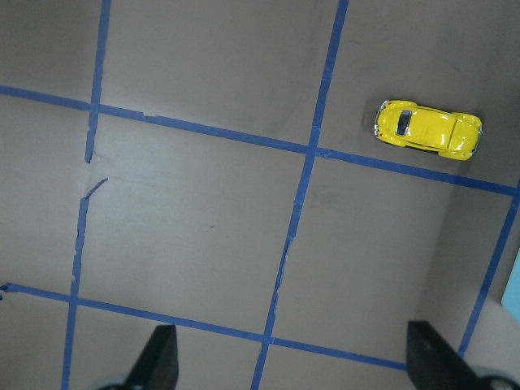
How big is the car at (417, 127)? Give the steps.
Actual size ≈ 10.8 cm
Opposite edges: (375, 118), (478, 140)
Size in the image = √((478 − 375)² + (140 − 118)²) = 105 px
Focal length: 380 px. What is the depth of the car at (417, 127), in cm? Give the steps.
Distance = focal length × actual size / size in the image = 380 × 10.8 / 105 = 39.1 cm
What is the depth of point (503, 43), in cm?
39.1
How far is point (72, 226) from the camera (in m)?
0.451
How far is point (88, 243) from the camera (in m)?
0.455
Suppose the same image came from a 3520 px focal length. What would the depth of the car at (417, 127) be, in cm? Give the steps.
Distance = focal length × actual size / size in the image = 3520 × 10.8 / 105 = 362.1 cm
